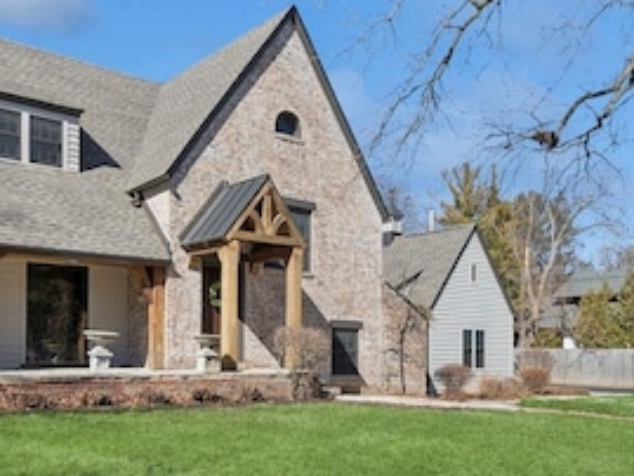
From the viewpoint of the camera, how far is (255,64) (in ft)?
64.5

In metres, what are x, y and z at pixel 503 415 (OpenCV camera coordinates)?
(3.10, 3.01, 12.77)

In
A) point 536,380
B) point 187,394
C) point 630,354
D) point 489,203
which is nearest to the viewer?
point 187,394

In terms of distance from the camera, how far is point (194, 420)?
990cm

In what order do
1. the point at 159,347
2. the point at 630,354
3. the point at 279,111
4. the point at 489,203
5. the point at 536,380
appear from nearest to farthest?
the point at 159,347 < the point at 279,111 < the point at 536,380 < the point at 630,354 < the point at 489,203

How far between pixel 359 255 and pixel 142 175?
21.4 ft

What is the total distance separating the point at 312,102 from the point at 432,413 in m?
10.8

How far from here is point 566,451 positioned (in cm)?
873

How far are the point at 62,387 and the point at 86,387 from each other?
1.45 ft

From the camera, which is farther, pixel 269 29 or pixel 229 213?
pixel 269 29

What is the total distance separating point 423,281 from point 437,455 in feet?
62.7

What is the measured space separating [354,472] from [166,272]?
10.7 m

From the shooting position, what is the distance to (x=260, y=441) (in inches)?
319

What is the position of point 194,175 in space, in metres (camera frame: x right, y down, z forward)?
(-2.89, -1.42, 17.83)

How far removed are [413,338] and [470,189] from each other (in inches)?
1121

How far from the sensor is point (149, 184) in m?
17.6

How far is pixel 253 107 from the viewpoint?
19476 mm

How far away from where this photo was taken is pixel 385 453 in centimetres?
774

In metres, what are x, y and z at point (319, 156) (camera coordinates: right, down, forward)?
(0.01, -2.12, 20.86)

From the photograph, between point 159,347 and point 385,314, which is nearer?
point 159,347

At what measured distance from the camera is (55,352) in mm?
16408

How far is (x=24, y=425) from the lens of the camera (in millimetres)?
8603
